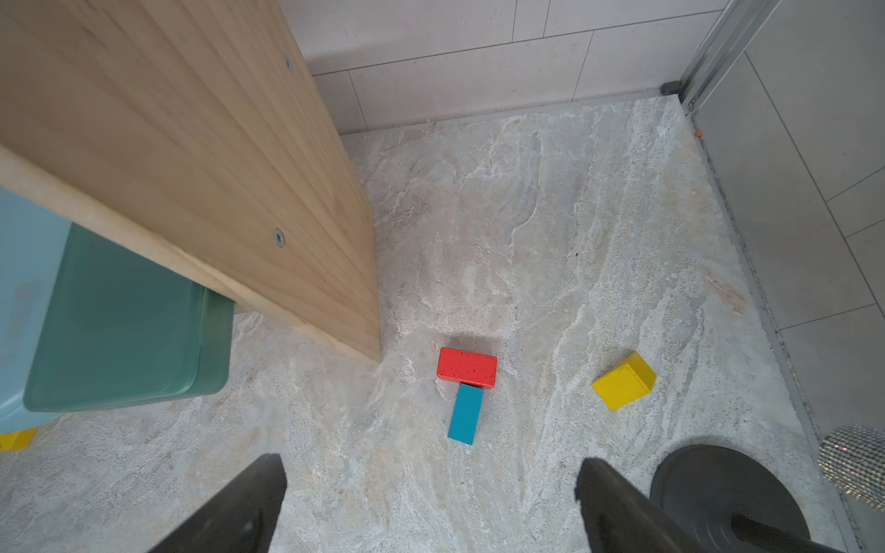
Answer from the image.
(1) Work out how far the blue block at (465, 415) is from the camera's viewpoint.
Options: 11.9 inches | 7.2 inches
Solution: 11.9 inches
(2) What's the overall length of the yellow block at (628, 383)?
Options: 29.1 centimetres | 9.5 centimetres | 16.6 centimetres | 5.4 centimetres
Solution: 5.4 centimetres
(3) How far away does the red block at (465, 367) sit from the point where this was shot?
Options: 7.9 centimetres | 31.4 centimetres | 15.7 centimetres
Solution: 31.4 centimetres
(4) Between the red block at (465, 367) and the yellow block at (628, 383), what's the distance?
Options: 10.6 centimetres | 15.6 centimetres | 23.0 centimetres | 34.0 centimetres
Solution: 15.6 centimetres
